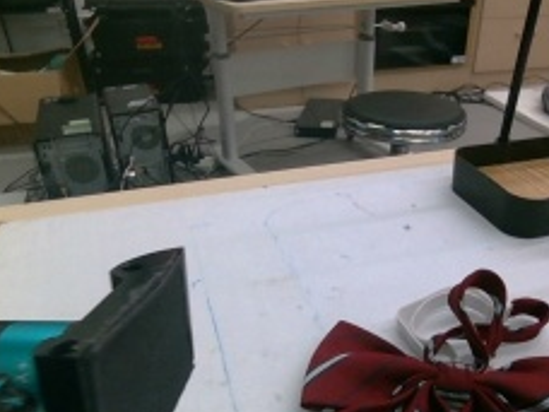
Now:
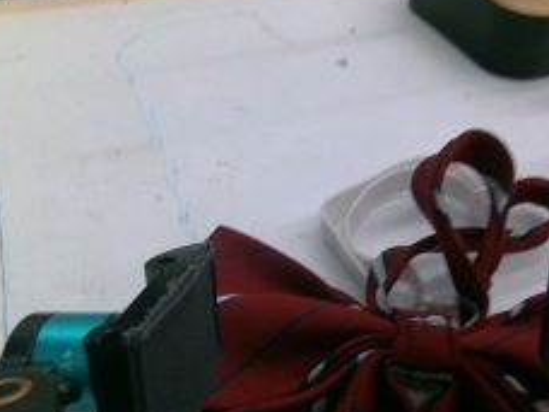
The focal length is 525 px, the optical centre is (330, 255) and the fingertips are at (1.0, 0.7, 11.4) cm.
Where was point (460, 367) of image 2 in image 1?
[473, 390]
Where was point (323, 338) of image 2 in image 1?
[399, 374]
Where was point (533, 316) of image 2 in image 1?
[517, 369]
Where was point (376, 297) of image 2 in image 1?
[428, 356]
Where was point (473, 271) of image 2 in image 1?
[484, 348]
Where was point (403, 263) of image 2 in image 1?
[442, 340]
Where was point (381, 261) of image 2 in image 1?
[431, 341]
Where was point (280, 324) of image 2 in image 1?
[375, 367]
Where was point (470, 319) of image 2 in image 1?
[480, 367]
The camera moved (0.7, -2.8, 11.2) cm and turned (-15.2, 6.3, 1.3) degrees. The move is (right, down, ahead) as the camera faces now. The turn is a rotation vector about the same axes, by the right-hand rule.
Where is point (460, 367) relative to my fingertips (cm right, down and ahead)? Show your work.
Same point in image 1: (473, 390)
Lens distortion: small
With the camera's turn undone = (473, 390) rotated by (15.2, -6.3, -1.3) degrees = (410, 244)
Shift in y = 244 − 367 = -123 px
Pixels from centre = 244 − 255 = -11 px
Depth = (focal length × move down − pixels from centre × move ahead) ÷ shift = (525 × (-2.8) − (-11) × 11.2) ÷ (-123) = (-1470 − (-123.2)) ÷ (-123) = -1346.8 ÷ (-123) = 10.9 cm
Right of the camera = (x − centre x) × depth ÷ focal length = (460 − 330) × 10.9 ÷ 525 = 2.7 cm
Down from the camera = (y − centre y) × depth ÷ focal length = (367 − 255) × 10.9 ÷ 525 = 2.3 cm
Offset = (right, down, depth) − fingertips = (2.7, 2.3, 10.9) − (1.0, 0.7, 11.4) = (1.7, 1.6, -0.5) cm
Is that point where the fingertips would close? maybe
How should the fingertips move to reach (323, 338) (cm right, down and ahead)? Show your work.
Same point in image 1: (399, 374)
Lens distortion: small
With the camera's turn undone = (399, 374) rotated by (15.2, -6.3, -1.3) degrees = (341, 231)
Shift in y = 231 − 338 = -107 px
Pixels from centre = 231 − 255 = -24 px
Depth = (focal length × move down − pixels from centre × move ahead) ÷ shift = (525 × (-2.8) − (-24) × 11.2) ÷ (-107) = (-1470 − (-268.8)) ÷ (-107) = -1201.2 ÷ (-107) = 11.2 cm
Right of the camera = (x − centre x) × depth ÷ focal length = (323 − 330) × 11.2 ÷ 525 = -0.1 cm
Down from the camera = (y − centre y) × depth ÷ focal length = (338 − 255) × 11.2 ÷ 525 = 1.8 cm
Offset = (right, down, depth) − fingertips = (-0.1, 1.8, 11.2) − (1.0, 0.7, 11.4) = (-1.1, 1.1, -0.2) cm
Is that point where the fingertips would close? yes
